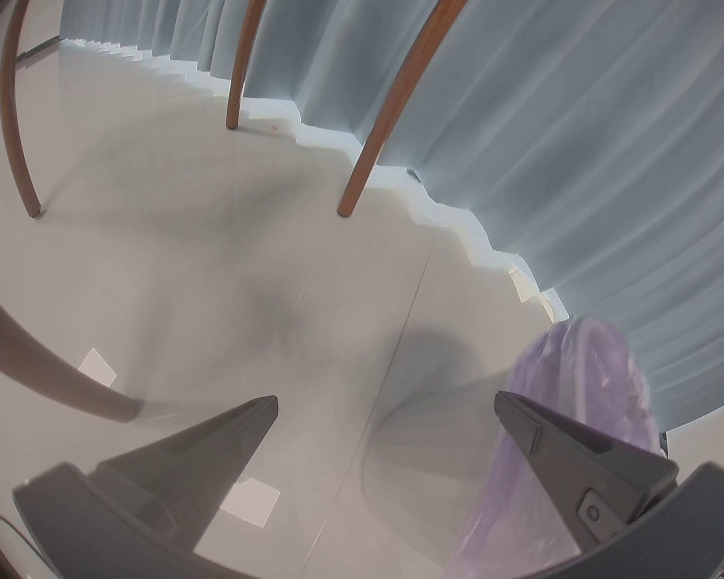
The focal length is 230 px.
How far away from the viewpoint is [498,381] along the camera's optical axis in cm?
37.1

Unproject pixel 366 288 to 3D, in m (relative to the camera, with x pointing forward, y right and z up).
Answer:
(0.360, 0.007, 0.002)

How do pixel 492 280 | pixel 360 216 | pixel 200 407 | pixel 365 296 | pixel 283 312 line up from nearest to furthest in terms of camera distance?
pixel 200 407
pixel 283 312
pixel 365 296
pixel 360 216
pixel 492 280

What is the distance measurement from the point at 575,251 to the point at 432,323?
48.1 centimetres

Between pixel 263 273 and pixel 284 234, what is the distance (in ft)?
0.253

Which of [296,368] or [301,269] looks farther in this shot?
[301,269]

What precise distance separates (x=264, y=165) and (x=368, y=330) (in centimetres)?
36.7

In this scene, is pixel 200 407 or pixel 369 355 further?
pixel 369 355

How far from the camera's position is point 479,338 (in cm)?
40.7

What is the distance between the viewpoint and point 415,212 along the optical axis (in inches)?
20.68

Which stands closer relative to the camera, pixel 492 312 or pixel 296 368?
pixel 296 368

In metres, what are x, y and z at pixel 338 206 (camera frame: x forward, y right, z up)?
(0.426, -0.046, 0.158)

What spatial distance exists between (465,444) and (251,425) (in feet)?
1.122

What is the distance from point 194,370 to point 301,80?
0.675 metres

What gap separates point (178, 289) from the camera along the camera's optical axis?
0.244 meters

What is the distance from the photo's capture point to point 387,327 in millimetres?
340

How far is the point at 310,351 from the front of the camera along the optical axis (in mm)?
279

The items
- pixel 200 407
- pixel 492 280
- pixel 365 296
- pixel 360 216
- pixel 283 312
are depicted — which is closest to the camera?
pixel 200 407

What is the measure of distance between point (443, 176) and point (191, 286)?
0.515 meters

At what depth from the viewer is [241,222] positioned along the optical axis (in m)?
0.325

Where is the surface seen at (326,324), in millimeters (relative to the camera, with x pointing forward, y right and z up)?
(305, -47, -46)

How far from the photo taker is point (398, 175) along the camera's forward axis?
0.577 metres

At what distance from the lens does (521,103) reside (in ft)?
0.952
